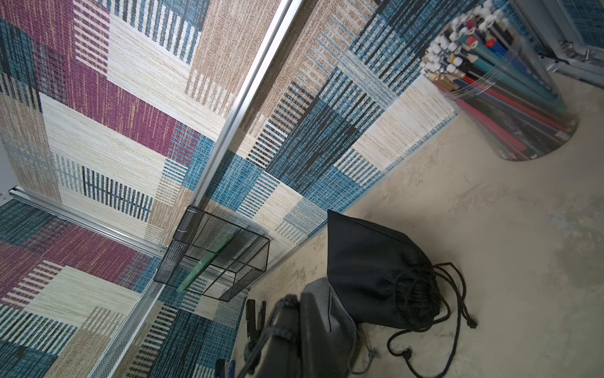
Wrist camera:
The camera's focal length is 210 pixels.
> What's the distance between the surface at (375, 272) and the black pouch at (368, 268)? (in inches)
0.4 in
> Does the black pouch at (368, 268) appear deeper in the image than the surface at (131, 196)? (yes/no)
No
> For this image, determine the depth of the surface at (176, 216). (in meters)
0.793 m
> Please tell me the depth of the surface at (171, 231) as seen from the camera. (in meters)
0.853 m
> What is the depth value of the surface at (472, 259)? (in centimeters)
29.6 cm
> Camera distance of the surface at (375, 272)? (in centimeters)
33.0 cm
